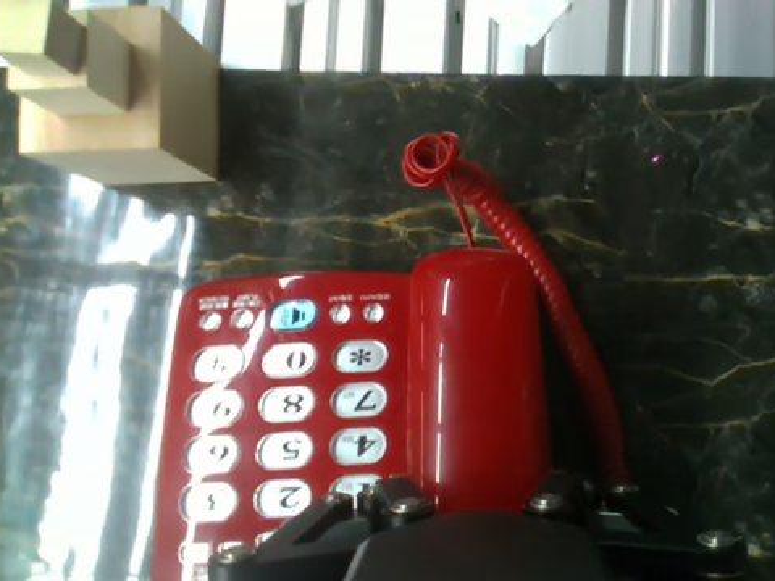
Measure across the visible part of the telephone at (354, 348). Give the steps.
Real span ≈ 17.6 cm
Edges: (170, 388), (571, 303)
Apparent span = √((571 − 170)² + (388 − 303)²) = 410 px
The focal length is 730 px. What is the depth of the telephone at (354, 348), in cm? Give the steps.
Depth = focal length × real span ÷ apparent span = 730 × 17.6 ÷ 410 = 31.3 cm
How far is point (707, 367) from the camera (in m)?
0.338
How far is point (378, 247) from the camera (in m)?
0.349
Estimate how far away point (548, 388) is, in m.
0.339
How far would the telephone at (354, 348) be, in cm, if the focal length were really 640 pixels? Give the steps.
Depth = focal length × real span ÷ apparent span = 640 × 17.6 ÷ 410 = 27.5 cm
